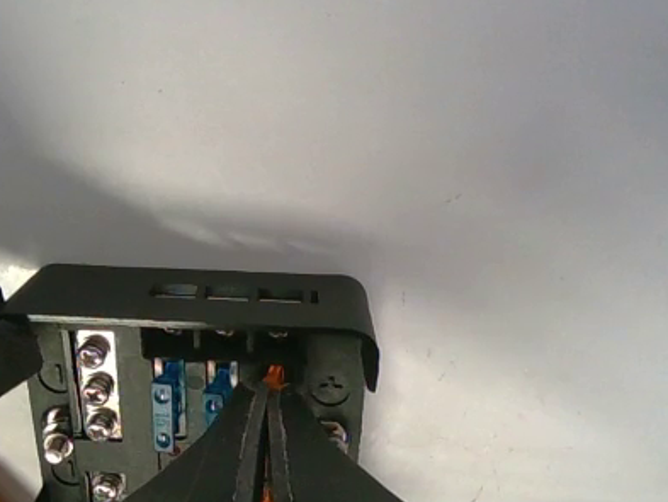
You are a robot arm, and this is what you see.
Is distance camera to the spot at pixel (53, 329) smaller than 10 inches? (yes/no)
yes

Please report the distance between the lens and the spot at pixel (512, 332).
about 7.0 inches

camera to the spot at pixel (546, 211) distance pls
about 6.6 inches

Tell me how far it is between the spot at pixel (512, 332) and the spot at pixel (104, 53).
about 4.8 inches

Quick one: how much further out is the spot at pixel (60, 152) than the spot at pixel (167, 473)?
about 2.8 inches

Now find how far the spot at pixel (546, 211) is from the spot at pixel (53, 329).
about 4.8 inches

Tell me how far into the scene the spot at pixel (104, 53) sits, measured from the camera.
about 6.0 inches

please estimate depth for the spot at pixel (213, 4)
about 5.9 inches

